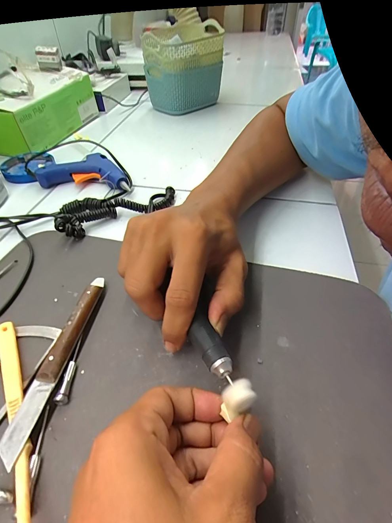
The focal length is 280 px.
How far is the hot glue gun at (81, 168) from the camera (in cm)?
42.4
